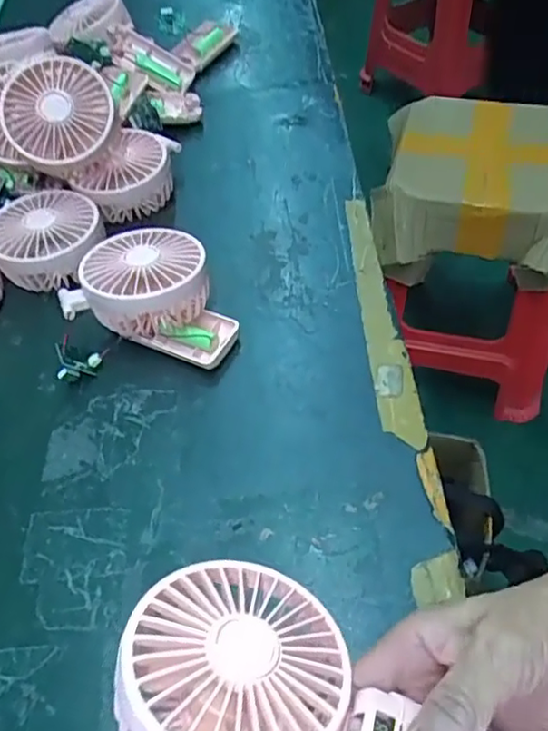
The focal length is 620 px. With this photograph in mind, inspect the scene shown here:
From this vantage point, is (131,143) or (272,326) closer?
(272,326)

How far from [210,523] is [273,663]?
158 millimetres

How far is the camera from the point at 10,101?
51.6cm

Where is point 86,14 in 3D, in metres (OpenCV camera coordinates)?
(-0.200, -0.376, 0.695)

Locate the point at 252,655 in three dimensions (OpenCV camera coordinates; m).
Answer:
(-0.008, 0.107, 0.223)

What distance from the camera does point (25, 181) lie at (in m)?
0.60

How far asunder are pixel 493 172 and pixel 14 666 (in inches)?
45.60

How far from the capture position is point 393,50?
188.8 centimetres

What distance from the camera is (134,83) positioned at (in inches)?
25.80

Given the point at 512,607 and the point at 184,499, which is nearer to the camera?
the point at 512,607

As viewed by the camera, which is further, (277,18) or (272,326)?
(277,18)

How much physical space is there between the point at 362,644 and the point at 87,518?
0.18m

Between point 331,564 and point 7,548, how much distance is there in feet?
0.66

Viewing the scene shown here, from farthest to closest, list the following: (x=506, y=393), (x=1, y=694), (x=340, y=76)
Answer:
(x=340, y=76) > (x=506, y=393) > (x=1, y=694)

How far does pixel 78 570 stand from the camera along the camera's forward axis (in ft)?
1.22

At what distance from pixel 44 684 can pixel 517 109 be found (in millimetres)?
1095

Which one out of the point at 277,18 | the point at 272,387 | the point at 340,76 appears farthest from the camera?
the point at 340,76

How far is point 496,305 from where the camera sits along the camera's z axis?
1404mm

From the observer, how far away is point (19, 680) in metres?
0.34

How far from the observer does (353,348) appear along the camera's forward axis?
44.9cm

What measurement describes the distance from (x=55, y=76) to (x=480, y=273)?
101.4cm

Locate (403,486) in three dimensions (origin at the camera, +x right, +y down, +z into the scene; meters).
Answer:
(0.081, 0.076, 0.378)

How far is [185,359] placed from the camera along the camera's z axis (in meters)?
0.45
